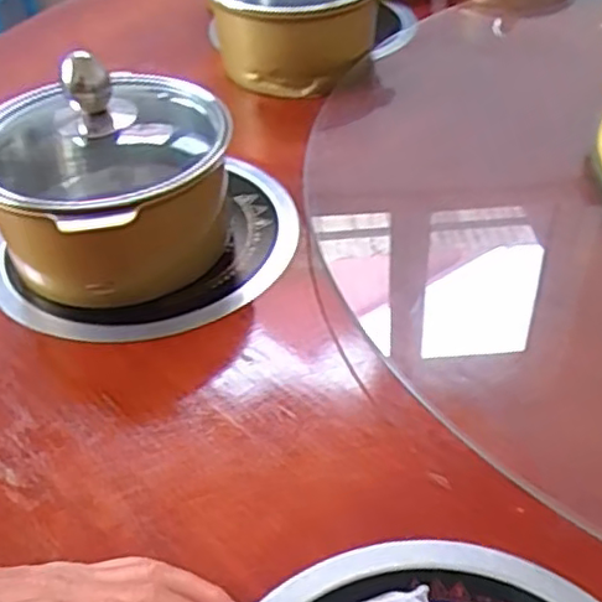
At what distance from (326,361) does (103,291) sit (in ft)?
0.495

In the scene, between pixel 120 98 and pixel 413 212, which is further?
pixel 413 212

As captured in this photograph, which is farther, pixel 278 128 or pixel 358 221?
pixel 358 221

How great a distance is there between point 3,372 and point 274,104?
0.374 meters

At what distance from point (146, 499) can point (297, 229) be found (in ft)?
0.779

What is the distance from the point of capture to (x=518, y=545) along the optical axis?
35.5cm

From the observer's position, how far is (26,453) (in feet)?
1.327

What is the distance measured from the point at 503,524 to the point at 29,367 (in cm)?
28.7

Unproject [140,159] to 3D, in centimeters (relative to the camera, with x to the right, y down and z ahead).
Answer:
(-11.6, -10.2, 54.4)

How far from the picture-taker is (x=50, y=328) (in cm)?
47.6

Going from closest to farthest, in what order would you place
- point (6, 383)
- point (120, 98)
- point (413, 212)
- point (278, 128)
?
point (6, 383)
point (120, 98)
point (278, 128)
point (413, 212)

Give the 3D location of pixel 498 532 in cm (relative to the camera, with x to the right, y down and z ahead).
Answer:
(9.7, 11.4, 35.8)

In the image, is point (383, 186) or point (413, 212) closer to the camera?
point (383, 186)

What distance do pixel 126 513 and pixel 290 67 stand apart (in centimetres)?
44.9

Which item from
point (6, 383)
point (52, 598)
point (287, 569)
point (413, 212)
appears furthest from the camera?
point (413, 212)

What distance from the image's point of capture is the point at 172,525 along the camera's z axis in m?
0.372

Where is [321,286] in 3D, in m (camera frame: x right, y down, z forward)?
(0.014, -0.009, 0.489)

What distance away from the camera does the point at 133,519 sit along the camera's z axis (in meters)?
0.375

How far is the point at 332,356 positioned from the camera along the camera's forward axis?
44.7 cm

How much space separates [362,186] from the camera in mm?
1574

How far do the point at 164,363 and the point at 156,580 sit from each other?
6.47 inches

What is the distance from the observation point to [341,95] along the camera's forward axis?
0.674 m

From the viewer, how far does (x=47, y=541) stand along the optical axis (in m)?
0.366
